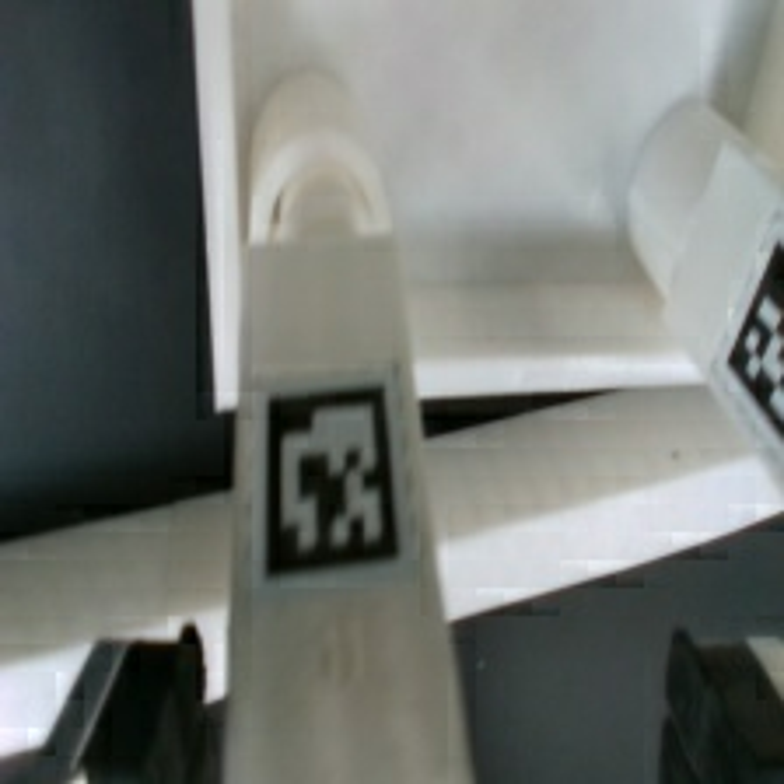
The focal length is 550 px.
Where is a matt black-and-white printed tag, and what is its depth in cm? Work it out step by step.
Pixel: (330, 477)
Opposite edges: (267, 484), (389, 474)
Size in the image = sqrt((389 - 267)**2 + (484 - 474)**2) = 122 px
Real size ~ 1.9 cm
Depth = focal length * real size / size in the image = 550 * 1.9 / 122 = 8.6 cm
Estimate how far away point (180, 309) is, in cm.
15.8
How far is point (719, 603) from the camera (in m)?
0.262
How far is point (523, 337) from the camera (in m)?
0.160
